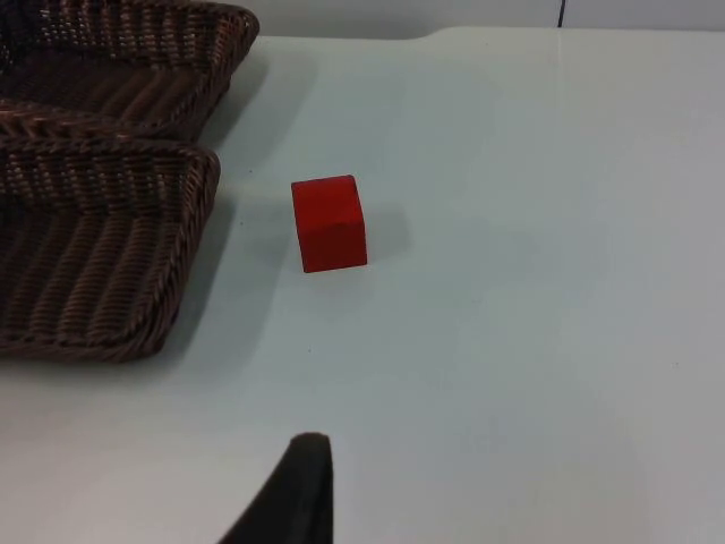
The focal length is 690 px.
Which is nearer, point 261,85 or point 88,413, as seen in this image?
point 88,413

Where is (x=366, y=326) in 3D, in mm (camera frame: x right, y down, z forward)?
(4, 25, 480)

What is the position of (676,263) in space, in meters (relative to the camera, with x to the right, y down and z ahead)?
(0.227, -0.020, 0.501)

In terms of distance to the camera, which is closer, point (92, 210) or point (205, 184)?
point (205, 184)

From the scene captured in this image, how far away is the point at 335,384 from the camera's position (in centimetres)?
45.1

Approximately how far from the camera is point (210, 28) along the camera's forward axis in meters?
0.653

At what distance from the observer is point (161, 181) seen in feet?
1.747

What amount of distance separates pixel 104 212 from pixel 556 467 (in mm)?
389

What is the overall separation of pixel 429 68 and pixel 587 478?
0.437m

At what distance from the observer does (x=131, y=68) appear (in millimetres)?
688

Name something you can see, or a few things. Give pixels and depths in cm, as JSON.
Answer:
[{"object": "red cube", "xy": [330, 222], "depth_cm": 47.8}]

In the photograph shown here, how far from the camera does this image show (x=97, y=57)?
703 mm

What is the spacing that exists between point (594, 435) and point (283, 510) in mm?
367

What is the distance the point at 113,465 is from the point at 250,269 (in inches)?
6.74

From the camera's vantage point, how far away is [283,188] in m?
0.580

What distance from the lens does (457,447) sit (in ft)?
1.370

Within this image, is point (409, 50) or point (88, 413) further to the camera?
point (409, 50)

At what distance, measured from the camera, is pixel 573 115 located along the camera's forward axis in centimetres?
62.0
